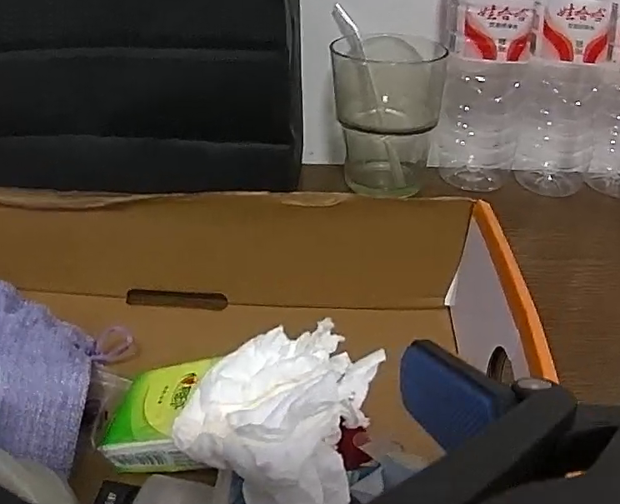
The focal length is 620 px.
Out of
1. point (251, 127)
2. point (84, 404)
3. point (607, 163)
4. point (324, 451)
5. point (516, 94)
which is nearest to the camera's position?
point (324, 451)

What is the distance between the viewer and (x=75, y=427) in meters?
0.236

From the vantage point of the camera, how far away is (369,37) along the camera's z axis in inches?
18.37

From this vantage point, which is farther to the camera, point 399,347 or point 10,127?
point 10,127

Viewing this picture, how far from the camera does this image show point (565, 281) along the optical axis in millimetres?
379

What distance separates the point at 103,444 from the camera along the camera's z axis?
0.243m

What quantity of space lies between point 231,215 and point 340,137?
21.3 centimetres

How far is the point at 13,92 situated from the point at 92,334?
7.52 inches

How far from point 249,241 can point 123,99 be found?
0.145 meters

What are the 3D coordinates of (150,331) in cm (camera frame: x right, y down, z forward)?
(-8.7, 4.5, 33.2)

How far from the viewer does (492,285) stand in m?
0.279

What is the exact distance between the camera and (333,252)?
33.0cm

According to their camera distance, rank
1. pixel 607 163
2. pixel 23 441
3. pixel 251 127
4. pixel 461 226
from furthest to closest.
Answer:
1. pixel 607 163
2. pixel 251 127
3. pixel 461 226
4. pixel 23 441

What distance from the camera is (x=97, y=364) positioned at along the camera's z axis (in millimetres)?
280

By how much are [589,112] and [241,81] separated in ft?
0.893

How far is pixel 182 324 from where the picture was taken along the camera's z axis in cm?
33.8

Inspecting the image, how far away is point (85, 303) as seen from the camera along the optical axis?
0.350m

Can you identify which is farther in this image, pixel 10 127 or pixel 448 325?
pixel 10 127

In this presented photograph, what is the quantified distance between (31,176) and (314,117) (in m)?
0.231

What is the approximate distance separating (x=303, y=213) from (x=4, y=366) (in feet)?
0.539

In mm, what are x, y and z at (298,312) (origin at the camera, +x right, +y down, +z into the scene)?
(-6, 34, 349)

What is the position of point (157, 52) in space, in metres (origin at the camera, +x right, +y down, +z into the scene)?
(-0.095, -0.126, 0.369)

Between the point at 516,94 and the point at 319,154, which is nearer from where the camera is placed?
the point at 516,94
